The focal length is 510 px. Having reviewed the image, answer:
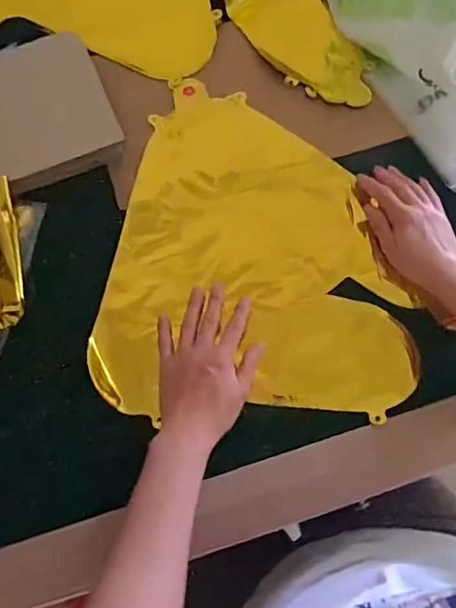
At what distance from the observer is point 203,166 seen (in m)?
0.587

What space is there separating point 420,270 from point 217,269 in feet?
0.707

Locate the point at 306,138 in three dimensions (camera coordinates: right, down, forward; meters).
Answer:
(0.099, -0.207, 0.614)

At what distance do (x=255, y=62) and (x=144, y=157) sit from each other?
0.643 feet

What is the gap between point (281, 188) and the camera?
577 millimetres

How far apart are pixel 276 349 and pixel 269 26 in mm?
445

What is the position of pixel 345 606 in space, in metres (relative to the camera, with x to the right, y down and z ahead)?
(0.080, 0.203, 0.344)

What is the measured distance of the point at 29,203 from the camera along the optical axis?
571 mm

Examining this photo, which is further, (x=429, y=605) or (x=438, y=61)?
(x=438, y=61)

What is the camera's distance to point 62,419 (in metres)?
0.564

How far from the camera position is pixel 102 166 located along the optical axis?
0.600 m

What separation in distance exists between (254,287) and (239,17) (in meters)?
0.389

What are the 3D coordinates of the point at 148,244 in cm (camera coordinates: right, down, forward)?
(-8.6, -6.8, 56.6)

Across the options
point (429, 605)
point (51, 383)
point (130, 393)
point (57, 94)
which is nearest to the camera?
point (429, 605)

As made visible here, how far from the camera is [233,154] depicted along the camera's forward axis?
23.07 inches

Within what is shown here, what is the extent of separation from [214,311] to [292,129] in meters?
0.260

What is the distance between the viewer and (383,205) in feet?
1.754

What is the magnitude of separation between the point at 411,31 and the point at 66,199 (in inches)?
17.16

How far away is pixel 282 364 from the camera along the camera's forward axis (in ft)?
1.754

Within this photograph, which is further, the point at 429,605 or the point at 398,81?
the point at 398,81

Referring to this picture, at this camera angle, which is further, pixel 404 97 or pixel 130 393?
pixel 404 97

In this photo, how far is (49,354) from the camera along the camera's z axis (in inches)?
22.24

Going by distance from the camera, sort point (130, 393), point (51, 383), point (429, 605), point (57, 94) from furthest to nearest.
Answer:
point (57, 94) → point (51, 383) → point (130, 393) → point (429, 605)
